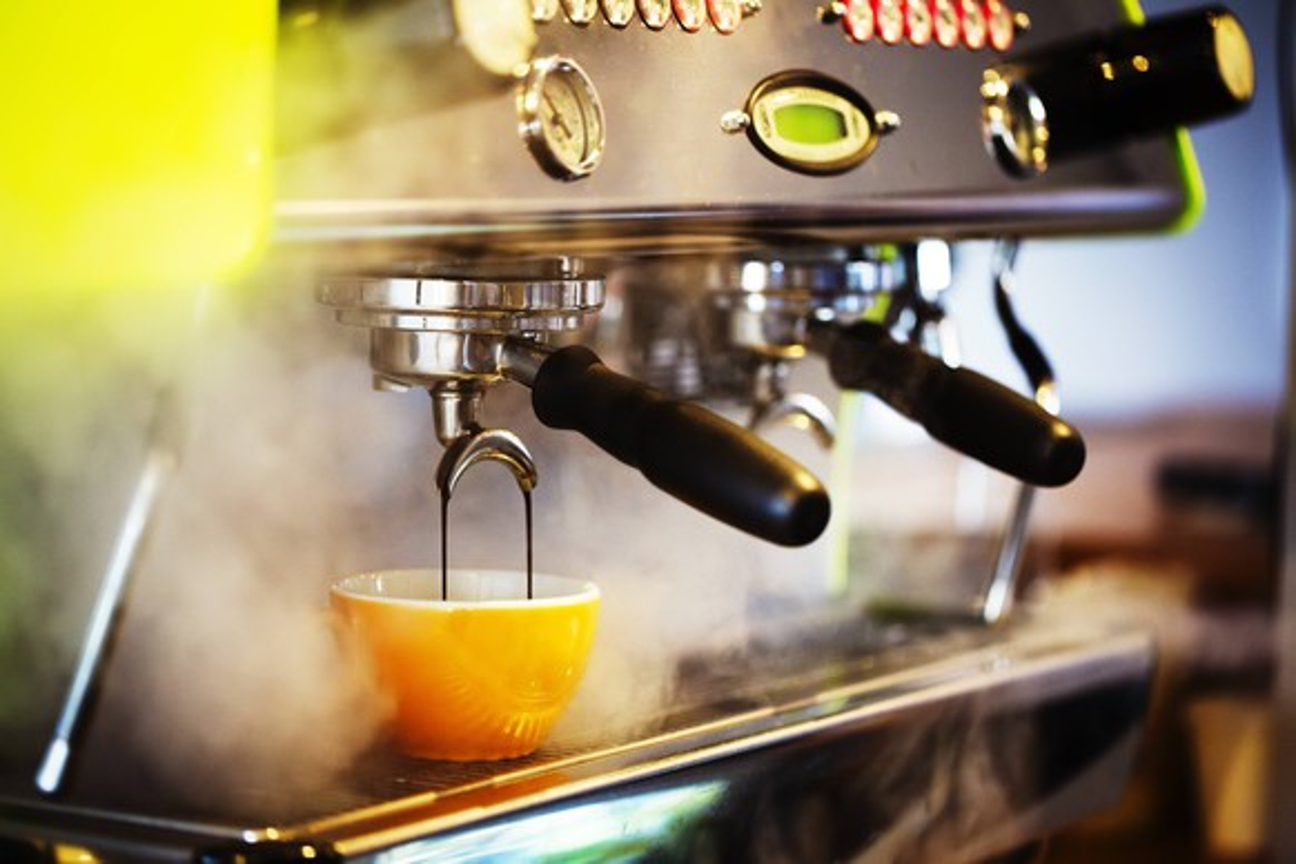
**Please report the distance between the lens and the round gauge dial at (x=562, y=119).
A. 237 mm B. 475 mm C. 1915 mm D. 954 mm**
D.

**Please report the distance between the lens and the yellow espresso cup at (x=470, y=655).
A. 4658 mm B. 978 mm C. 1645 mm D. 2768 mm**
B.

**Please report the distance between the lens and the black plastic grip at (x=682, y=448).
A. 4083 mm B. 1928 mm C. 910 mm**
C.

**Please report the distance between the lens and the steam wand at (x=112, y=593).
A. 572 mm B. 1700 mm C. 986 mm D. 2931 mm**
C.

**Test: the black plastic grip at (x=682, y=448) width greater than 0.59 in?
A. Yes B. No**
A.

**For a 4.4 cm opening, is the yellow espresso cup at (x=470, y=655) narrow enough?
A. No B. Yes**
A.

